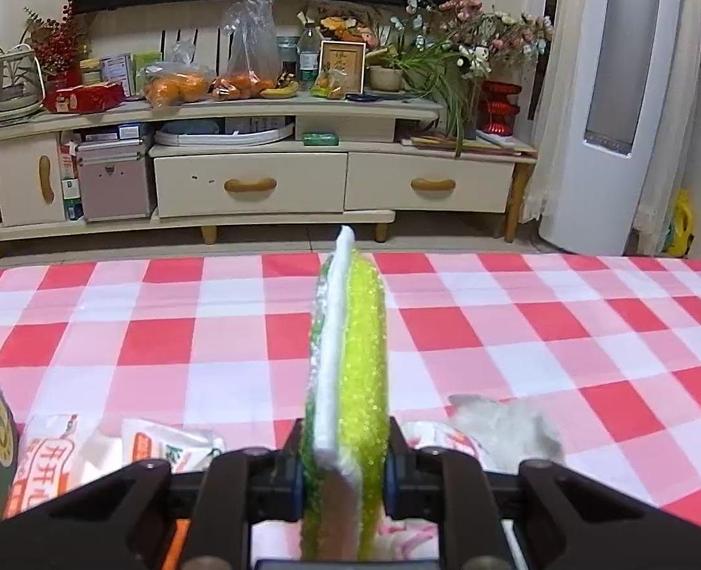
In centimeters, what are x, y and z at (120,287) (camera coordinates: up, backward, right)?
(0.0, -36.3, -19.0)

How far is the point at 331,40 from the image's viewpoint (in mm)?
1282

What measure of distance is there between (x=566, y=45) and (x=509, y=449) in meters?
1.377

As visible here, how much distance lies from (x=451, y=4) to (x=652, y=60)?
2.051 feet

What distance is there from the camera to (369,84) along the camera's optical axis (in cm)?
129.6

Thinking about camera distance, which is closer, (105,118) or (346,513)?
(346,513)

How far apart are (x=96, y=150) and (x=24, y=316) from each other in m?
0.943

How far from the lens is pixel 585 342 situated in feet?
1.139

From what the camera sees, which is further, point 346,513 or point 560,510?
point 346,513

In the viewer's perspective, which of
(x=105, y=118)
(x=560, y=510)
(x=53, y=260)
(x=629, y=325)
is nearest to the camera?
(x=560, y=510)

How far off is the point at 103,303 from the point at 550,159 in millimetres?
1333

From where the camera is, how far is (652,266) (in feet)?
1.602

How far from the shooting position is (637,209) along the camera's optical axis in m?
1.314

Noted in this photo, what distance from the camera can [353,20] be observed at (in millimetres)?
1312

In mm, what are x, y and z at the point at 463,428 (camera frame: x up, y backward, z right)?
(-63, -201, 50)

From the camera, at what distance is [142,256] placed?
1.210 meters

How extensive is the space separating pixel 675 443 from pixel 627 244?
54.12 inches

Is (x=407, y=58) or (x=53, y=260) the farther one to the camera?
(x=407, y=58)

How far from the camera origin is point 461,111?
1.282 m

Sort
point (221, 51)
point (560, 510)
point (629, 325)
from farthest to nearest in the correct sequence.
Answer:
1. point (221, 51)
2. point (629, 325)
3. point (560, 510)

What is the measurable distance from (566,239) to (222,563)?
4.995 feet

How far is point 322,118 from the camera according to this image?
48.73 inches

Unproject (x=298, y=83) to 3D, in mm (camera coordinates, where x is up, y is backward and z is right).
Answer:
(541, -1198, -137)
